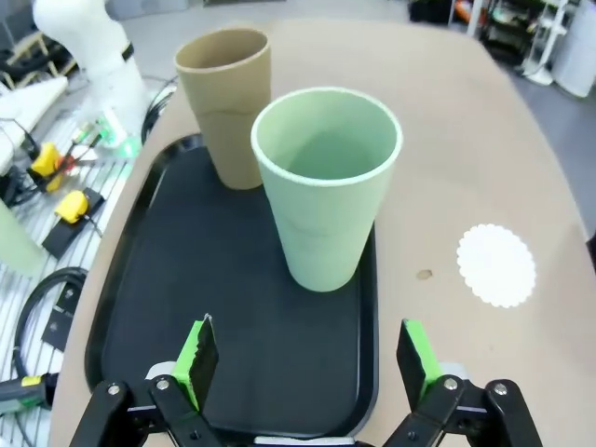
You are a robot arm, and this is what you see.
[request] does pixel (450, 13) exceed 200 centimeters in distance from the camera
Write 1 for yes and 0 for no.
[reply] 1
[request] does pixel (162, 63) exceed 300 centimeters in distance from the camera
Write 1 for yes and 0 for no.
[reply] 0
[request] does pixel (67, 24) exceed 20 centimeters in distance from the camera
Write 1 for yes and 0 for no.
[reply] 1
